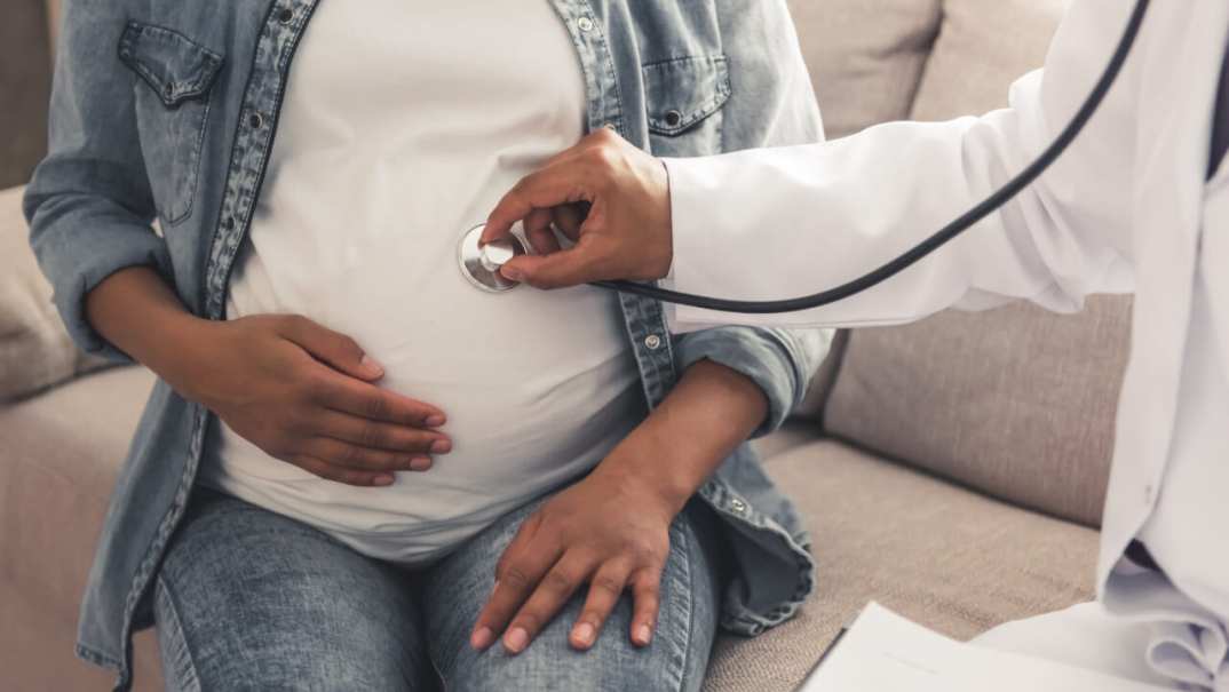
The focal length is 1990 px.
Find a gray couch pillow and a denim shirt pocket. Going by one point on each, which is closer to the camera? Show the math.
Gray couch pillow: pixel (993, 399), depth ≈ 168.6 cm
Denim shirt pocket: pixel (171, 110), depth ≈ 139.5 cm
Compare the depths: 139.5 < 168.6
Closer to the camera: denim shirt pocket
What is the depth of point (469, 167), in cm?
134.4
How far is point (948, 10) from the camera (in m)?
1.812
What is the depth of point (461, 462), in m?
1.348
